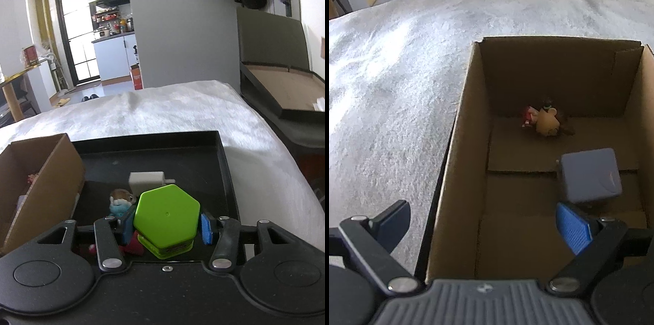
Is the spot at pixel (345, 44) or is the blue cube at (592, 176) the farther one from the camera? spot at pixel (345, 44)
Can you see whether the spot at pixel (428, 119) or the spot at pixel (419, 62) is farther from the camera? spot at pixel (419, 62)
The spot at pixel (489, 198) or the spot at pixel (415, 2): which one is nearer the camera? spot at pixel (489, 198)
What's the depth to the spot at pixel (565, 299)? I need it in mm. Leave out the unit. 57
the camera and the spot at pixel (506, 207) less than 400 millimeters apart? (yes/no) Yes.
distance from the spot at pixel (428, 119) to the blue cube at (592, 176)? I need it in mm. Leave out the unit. 195
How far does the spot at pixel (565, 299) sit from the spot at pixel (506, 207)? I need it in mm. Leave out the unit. 169
